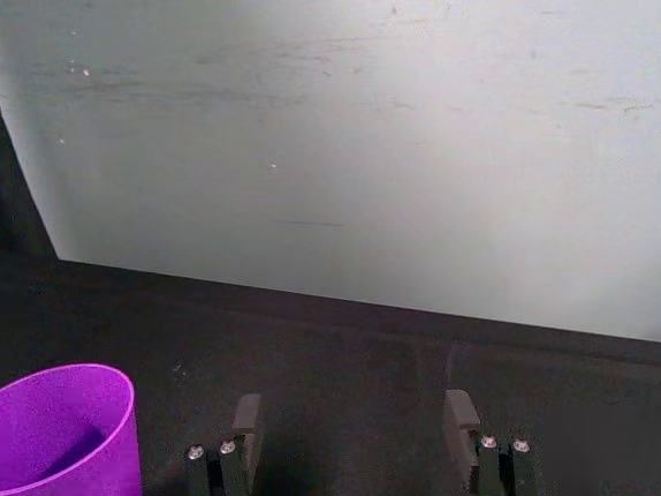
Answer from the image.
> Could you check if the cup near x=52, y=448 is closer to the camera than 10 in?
yes
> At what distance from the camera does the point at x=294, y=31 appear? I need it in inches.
24.2 in
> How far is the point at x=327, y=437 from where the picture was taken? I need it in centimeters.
26.9 cm
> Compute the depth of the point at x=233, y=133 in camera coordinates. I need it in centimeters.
69.9 cm
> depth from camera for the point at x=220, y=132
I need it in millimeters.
703 mm
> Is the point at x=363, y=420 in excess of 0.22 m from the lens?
yes
